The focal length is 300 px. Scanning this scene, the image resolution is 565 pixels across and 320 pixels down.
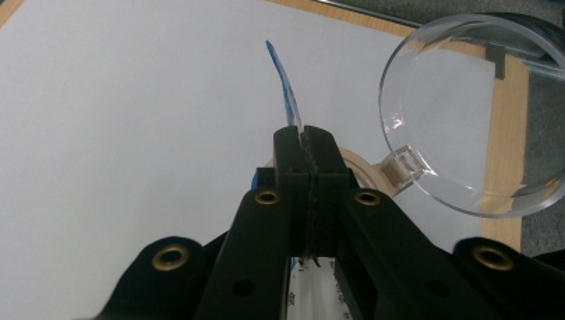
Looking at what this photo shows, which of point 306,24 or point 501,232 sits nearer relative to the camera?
point 501,232

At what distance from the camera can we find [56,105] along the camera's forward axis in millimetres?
285

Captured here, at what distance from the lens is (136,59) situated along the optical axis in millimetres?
305

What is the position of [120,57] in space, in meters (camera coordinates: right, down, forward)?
(-0.165, -0.104, 0.306)

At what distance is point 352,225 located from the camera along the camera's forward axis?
0.07 meters

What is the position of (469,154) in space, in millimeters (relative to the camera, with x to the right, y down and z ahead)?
(170, -5, 275)

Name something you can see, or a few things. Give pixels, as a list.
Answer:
- clear lid [472,111]

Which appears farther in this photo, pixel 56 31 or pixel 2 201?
pixel 56 31

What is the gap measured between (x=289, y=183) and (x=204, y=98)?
0.23 meters

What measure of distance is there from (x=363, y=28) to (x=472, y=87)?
0.13 meters

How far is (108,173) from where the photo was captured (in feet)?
0.86

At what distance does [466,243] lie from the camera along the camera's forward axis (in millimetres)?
67

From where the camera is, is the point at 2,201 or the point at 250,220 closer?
the point at 250,220

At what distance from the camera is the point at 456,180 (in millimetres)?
139

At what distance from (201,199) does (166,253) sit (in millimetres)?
196

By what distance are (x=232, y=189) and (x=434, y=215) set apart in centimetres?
17.2

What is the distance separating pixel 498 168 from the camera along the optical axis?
0.893 feet

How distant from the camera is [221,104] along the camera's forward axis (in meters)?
0.29
